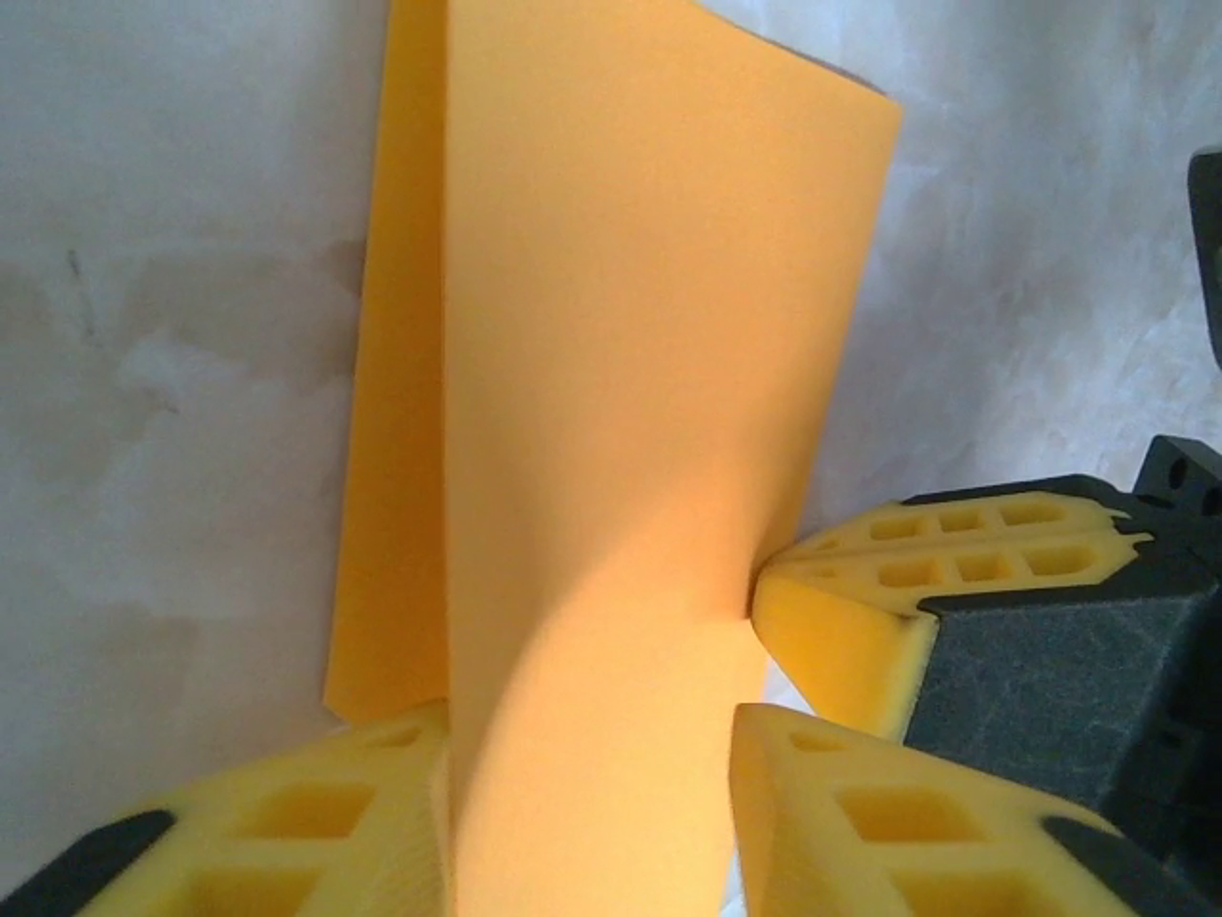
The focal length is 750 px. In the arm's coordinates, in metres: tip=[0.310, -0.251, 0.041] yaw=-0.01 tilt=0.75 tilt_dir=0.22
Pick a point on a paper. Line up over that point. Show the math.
Paper: at (631, 383)
Going straight down, the gripper lands at: (501, 664)
Offset right in the picture ≈ 0.025 m
Offset up in the picture ≈ 0.038 m
Picture right, in the arm's axes = (cos(yaw), sin(yaw)) = (cos(-0.01), sin(-0.01)) = (1.000, -0.010)
Picture up, in the arm's axes = (-sin(yaw), cos(yaw)) = (0.010, 1.000)
Move = offset right × picture right + offset up × picture up = 0.025 × (1.000, -0.010) + 0.038 × (0.010, 1.000) = (0.025, 0.038) m
New position = tip + move = (0.310, -0.251) + (0.025, 0.038) = (0.335, -0.213) m
Distance to move = √(0.025² + 0.038²) = 0.045 m
Lined up before the move (within 0.02 m)? 0.045 ≥ 0.02, so no
